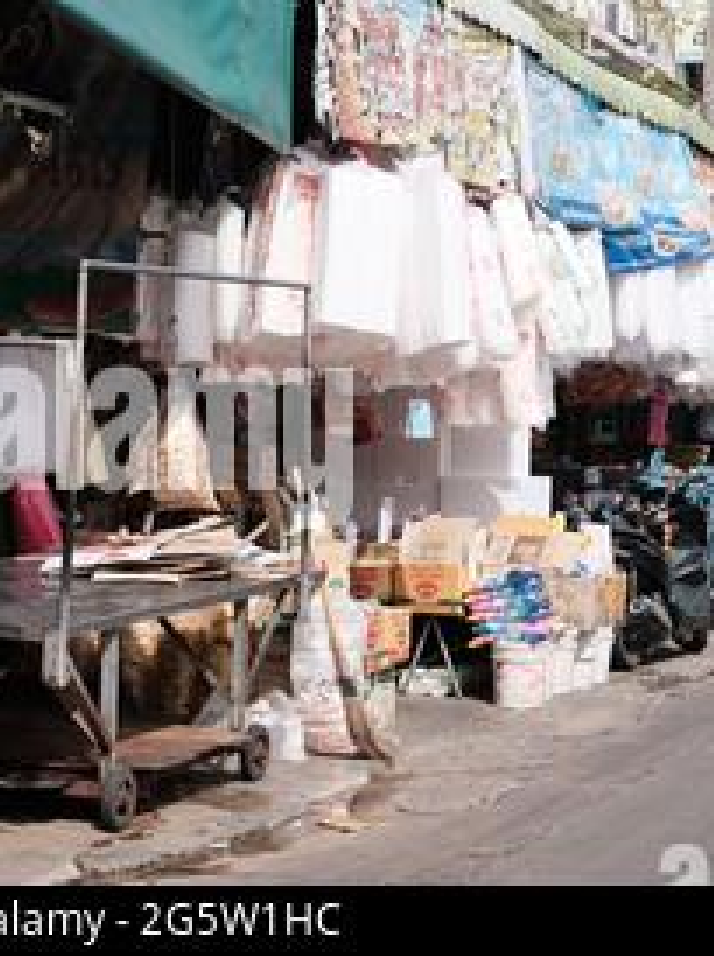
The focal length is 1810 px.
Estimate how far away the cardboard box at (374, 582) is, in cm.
1208.6
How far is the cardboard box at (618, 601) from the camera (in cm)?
1323.8
